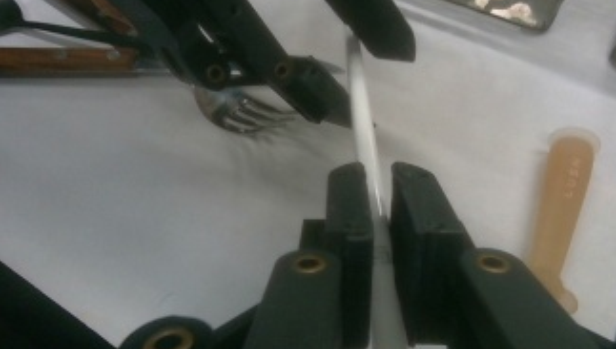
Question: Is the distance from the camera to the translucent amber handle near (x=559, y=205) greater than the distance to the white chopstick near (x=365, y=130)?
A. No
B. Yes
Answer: B

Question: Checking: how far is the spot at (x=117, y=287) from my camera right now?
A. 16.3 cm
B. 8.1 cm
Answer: A

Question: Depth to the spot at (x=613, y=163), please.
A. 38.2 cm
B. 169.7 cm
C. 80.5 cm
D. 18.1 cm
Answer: D

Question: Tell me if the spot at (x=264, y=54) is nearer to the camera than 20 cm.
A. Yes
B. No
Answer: A

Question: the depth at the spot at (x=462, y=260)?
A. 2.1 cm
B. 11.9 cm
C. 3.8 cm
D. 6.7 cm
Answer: D

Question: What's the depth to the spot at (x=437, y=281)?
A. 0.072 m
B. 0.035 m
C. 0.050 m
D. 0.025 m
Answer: A

